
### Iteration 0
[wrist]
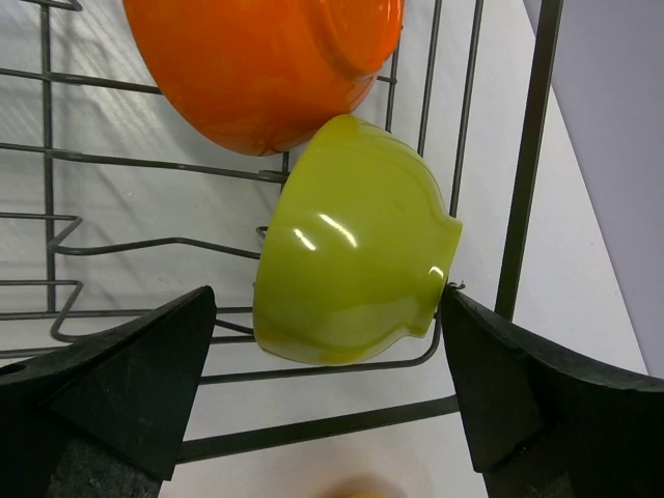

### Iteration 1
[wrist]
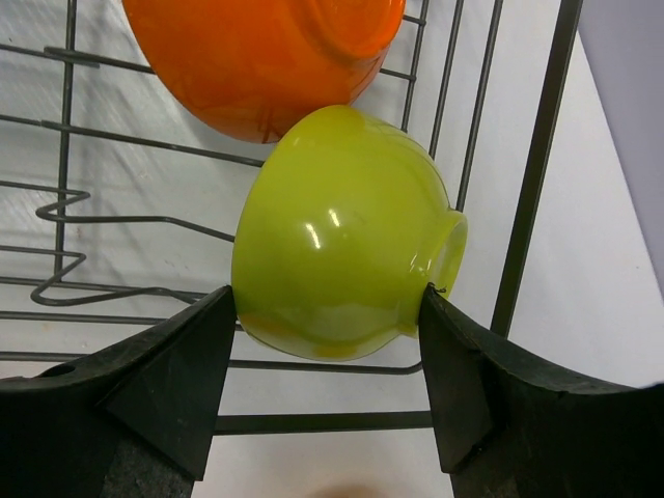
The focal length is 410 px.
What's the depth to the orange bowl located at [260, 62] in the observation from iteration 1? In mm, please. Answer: Around 135 mm.
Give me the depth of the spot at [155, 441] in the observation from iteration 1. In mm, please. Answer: It's roughly 84 mm from the lens.
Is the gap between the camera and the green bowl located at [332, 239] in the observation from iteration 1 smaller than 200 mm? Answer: Yes
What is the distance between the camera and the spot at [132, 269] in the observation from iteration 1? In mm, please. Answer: I'd estimate 229 mm.
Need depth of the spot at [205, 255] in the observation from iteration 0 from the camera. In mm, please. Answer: Roughly 234 mm.
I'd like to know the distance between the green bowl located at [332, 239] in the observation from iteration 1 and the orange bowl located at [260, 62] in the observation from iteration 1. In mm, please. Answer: Close to 64 mm.
